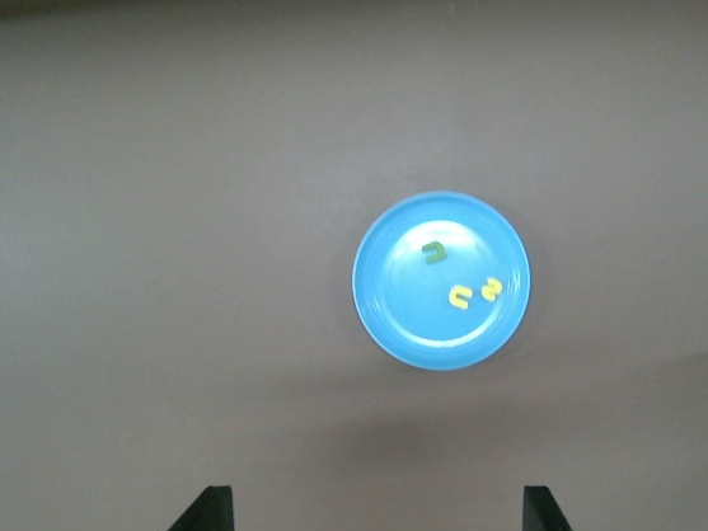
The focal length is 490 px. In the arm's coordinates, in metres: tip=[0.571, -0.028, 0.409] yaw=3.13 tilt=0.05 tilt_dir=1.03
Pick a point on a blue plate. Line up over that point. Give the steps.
Blue plate: pixel (404, 320)
Spot straight below the gripper: (410, 319)
Error right in the image ≈ -0.007 m
Error up in the image ≈ -0.001 m
Image right, in the arm's axes = (cos(yaw), sin(yaw)) = (cos(3.13), sin(3.13)) = (-1.000, 0.012)
Image up, in the arm's axes = (-sin(yaw), cos(yaw)) = (-0.012, -1.000)
Move = error right * image right + error up * image up = -0.007 * (-1.000, 0.012) + (-0.001) * (-0.012, -1.000) = (0.007, 0.001) m
New position = tip + move = (0.571, -0.028) + (0.007, 0.001) = (0.578, -0.027) m
Length of the move = sqrt(0.007^2 + 0.001^2) = 0.007 m
Lined up to begin with (within 0.02 m)? 0.007 < 0.02, so yes
